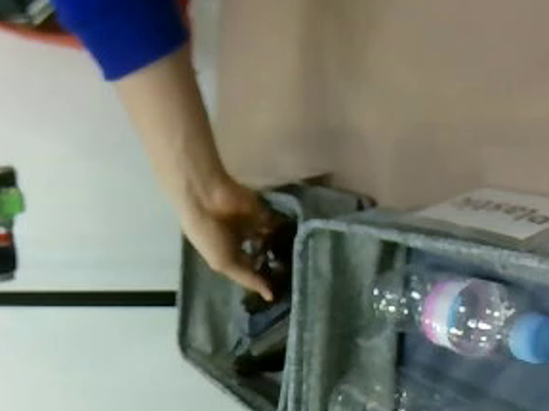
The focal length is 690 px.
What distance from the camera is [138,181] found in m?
1.269

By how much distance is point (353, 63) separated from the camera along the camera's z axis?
0.680 m

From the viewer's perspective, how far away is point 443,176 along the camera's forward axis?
563 millimetres

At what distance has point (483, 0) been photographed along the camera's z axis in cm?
51.6

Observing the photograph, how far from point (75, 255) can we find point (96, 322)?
18.9 cm

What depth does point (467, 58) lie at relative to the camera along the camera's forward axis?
1.755ft

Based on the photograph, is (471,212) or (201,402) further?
(201,402)

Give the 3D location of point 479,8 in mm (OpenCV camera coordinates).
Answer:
(165, -156, 522)

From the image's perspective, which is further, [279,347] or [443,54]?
[279,347]

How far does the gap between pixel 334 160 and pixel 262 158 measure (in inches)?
6.59

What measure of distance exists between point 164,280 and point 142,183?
205 mm

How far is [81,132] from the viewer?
47.24 inches

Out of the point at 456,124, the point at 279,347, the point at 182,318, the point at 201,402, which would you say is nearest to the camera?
the point at 456,124

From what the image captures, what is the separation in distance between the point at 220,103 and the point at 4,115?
0.421 metres

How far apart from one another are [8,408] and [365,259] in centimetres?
113.9

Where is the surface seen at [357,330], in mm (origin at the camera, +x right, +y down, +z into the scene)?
(72, 104, 584)

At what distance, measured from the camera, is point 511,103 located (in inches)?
19.44

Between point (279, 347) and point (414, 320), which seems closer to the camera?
point (414, 320)

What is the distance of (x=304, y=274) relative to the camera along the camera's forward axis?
55.8cm

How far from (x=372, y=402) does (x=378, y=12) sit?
1.163ft

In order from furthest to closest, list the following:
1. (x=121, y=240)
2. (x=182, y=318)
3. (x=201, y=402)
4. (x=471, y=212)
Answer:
(x=201, y=402) > (x=121, y=240) > (x=182, y=318) > (x=471, y=212)

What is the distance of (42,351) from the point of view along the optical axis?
137.0cm

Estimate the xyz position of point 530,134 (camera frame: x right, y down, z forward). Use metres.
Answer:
(0.186, -0.054, 0.479)
